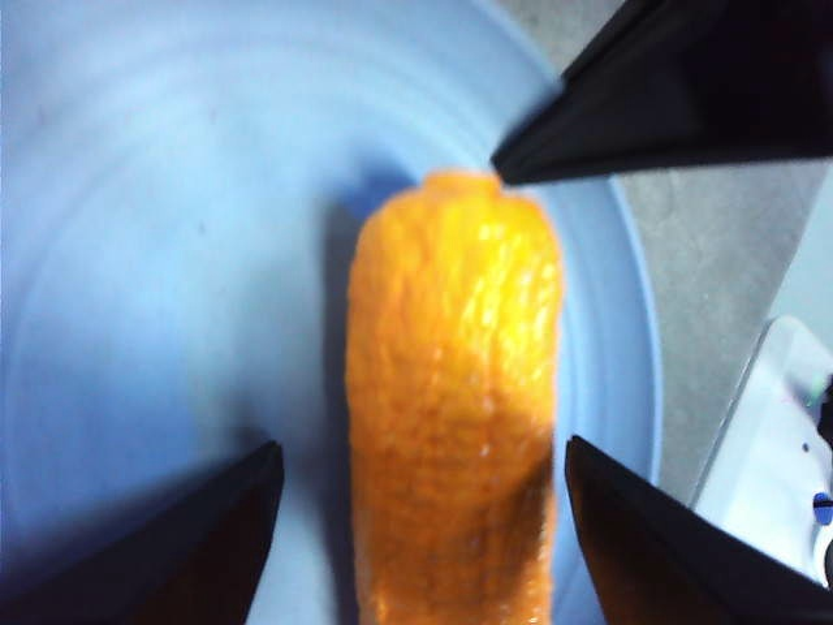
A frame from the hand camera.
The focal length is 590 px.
Estimate the distance between the fingertips and the corn at (449, 417).
1.6 cm
